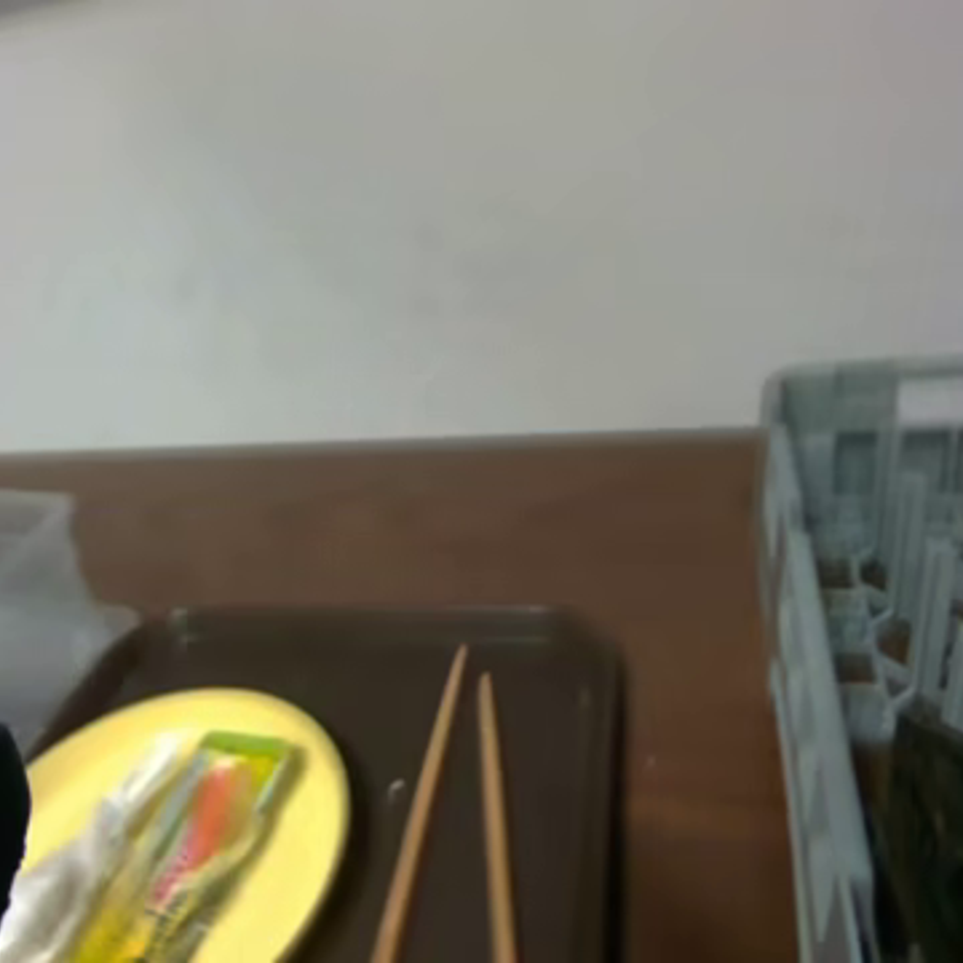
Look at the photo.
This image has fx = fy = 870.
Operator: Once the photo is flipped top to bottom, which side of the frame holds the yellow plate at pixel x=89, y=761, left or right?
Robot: left
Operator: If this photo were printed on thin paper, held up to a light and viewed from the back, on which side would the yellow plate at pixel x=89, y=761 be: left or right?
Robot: right
